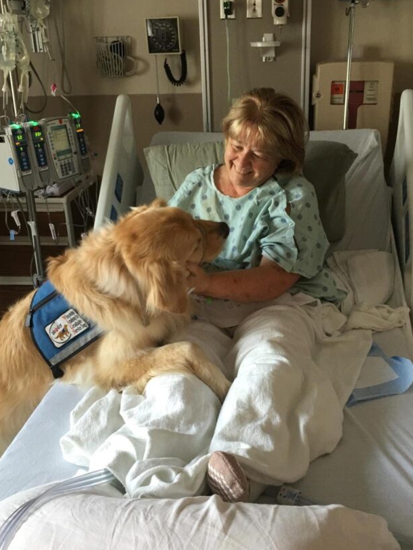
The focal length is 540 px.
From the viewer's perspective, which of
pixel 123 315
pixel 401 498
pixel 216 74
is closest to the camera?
pixel 401 498

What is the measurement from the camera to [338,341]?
1641mm

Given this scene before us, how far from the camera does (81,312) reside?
1.51m

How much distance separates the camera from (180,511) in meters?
0.92

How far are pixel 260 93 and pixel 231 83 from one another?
1.05 m

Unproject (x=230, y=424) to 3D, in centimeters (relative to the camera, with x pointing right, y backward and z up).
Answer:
(5, -116, -32)

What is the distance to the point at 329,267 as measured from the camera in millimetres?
2070

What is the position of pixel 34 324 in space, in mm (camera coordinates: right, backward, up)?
(-487, -1557, -141)

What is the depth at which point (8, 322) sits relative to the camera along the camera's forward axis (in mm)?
1665

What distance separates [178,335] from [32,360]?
427 millimetres

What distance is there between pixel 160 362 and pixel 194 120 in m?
1.82

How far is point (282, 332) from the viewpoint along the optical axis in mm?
1455

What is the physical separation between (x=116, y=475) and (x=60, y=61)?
8.21 feet

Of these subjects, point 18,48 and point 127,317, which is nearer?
point 127,317

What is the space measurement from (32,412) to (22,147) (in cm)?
125

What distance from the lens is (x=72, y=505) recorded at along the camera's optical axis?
94 cm

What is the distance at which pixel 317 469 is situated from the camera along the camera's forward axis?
121 centimetres

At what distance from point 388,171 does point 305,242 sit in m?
1.32

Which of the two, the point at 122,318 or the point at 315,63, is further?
the point at 315,63

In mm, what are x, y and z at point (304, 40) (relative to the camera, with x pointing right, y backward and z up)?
(467, -2566, 1123)

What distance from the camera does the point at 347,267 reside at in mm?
2041

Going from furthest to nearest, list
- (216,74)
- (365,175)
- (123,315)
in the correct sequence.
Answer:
(216,74), (365,175), (123,315)

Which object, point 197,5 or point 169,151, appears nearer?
point 169,151
